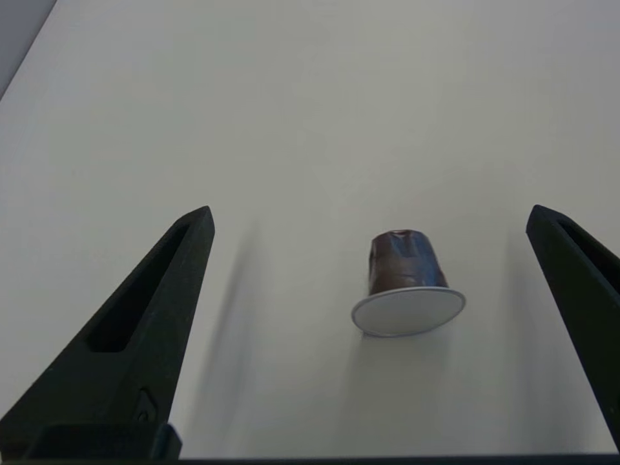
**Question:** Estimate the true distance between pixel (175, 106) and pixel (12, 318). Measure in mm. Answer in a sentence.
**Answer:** The vector from pixel (175, 106) to pixel (12, 318) has a length of 114 millimeters.

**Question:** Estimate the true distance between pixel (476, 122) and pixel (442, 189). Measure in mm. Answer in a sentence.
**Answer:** The vector from pixel (476, 122) to pixel (442, 189) has a length of 36 millimeters.

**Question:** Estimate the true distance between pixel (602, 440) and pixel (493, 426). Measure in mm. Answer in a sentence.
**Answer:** The vector from pixel (602, 440) to pixel (493, 426) has a length of 36 millimeters.

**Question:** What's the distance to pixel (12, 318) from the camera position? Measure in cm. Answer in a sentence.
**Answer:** In camera coordinates, pixel (12, 318) has a depth of 18.0 centimeters.

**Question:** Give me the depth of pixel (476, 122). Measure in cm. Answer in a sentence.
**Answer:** From the viewpoint of this photo, pixel (476, 122) is 17.5 centimeters away.

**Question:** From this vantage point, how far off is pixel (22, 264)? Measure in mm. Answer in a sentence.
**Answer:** The depth of pixel (22, 264) is 188 millimeters.

